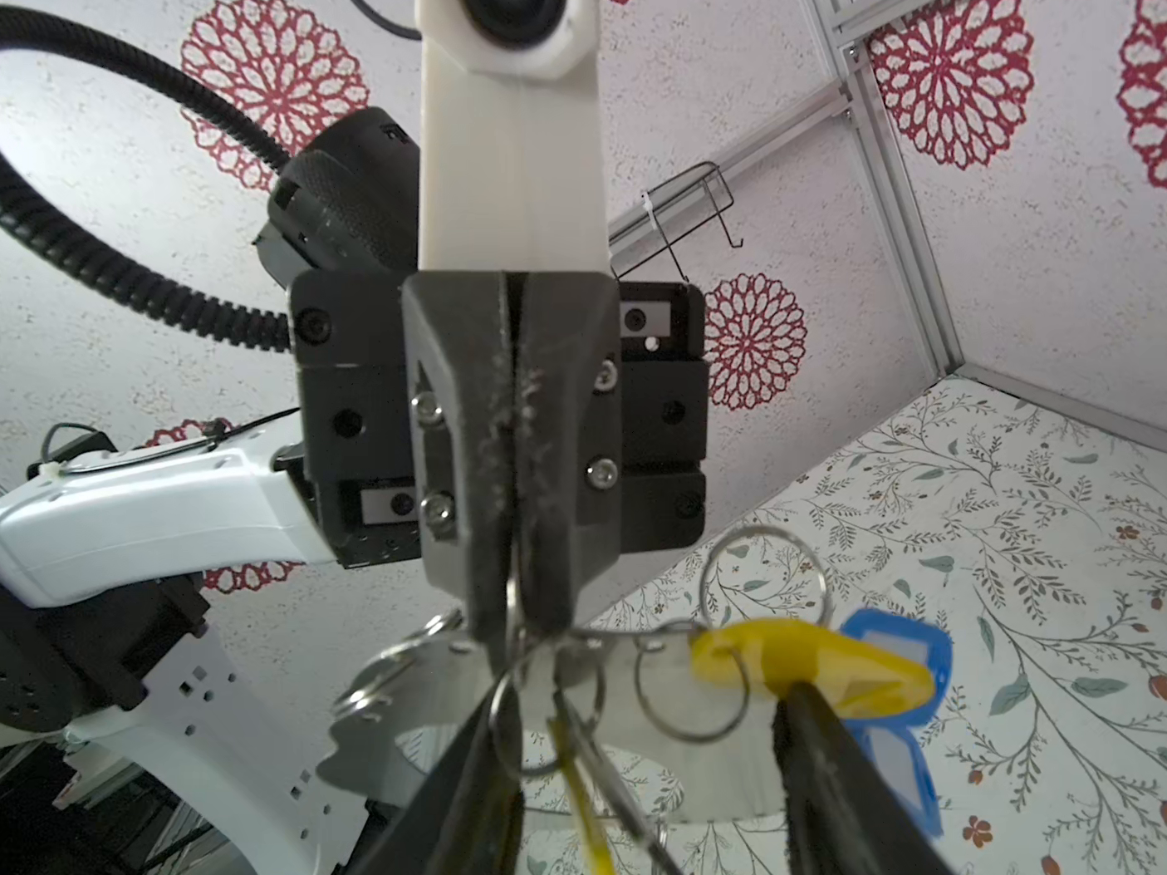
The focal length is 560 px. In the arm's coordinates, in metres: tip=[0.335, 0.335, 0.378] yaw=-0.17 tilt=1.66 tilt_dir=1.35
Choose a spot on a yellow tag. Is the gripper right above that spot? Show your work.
Yellow tag: pixel (804, 664)
Going straight down, the gripper lands at: (649, 714)
Offset right in the picture ≈ 0.028 m
Offset up in the picture ≈ -0.001 m
Picture right, in the arm's axes = (cos(yaw), sin(yaw)) = (cos(-0.17), sin(-0.17)) = (0.986, -0.169)
Picture up, in the arm's axes = (-sin(yaw), cos(yaw)) = (0.169, 0.986)
Move = offset right · picture right + offset up · picture up = 0.028 · (0.986, -0.169) + (-0.001) · (0.169, 0.986) = (0.027, -0.006) m
Goal = tip + move = (0.335, 0.335) + (0.027, -0.006) = (0.362, 0.329) m
Length of the move = √(0.027² + (-0.006)²) = 0.028 m
Lined up (within 0.02 m)? 0.028 ≥ 0.02, so no
